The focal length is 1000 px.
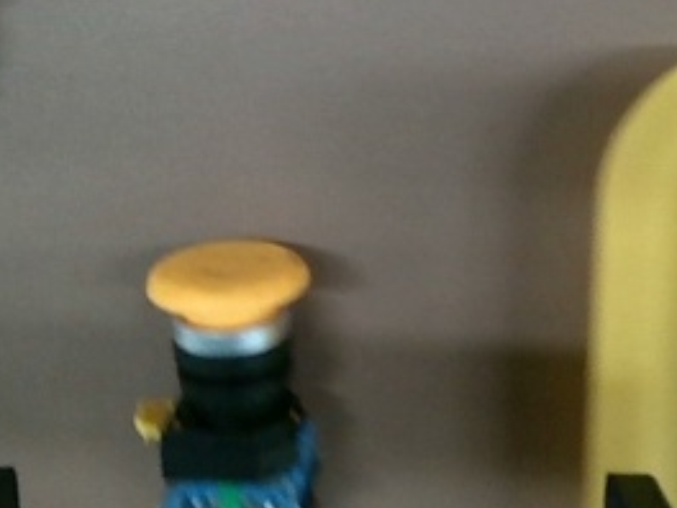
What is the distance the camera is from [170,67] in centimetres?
25.3

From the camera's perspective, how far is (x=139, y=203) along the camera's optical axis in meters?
0.265

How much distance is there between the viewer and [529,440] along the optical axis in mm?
269

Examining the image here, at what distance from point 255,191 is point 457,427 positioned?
83 millimetres

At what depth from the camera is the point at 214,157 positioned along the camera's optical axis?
259mm

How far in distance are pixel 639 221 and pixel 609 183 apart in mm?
12

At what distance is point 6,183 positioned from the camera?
26.8 centimetres

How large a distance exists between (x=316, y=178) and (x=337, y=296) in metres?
0.032

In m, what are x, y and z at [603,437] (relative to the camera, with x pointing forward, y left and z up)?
(0.237, -0.063, -0.043)

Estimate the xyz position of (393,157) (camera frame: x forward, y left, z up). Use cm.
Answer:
(25.2, -1.4, 2.5)

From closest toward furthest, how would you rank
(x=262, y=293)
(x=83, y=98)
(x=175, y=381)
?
(x=262, y=293) → (x=83, y=98) → (x=175, y=381)

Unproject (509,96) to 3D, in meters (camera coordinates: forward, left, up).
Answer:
(0.243, -0.043, 0.039)

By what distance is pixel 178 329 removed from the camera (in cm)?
24.4

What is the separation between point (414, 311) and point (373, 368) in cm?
2.0

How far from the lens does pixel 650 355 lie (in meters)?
0.231

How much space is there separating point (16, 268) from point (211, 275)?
64mm

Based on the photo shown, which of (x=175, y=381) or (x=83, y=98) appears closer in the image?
(x=83, y=98)

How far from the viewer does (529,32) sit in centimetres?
23.8

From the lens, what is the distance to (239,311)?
23.6 centimetres

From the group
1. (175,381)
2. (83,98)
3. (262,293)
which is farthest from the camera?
(175,381)

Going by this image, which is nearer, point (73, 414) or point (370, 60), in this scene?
point (370, 60)

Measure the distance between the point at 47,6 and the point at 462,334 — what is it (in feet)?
0.450
